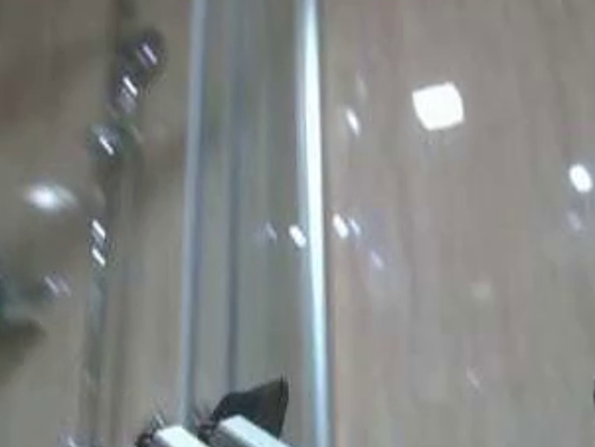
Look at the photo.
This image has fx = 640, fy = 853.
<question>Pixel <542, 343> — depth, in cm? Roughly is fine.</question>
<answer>119 cm</answer>
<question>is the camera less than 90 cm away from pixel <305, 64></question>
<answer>no</answer>
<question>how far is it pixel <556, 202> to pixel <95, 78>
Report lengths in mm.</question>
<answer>1151 mm</answer>
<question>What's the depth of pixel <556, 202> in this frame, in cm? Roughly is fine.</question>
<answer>125 cm</answer>
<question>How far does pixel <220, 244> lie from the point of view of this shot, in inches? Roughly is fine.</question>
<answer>39 in</answer>
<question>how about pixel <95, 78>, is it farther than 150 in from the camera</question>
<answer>no</answer>
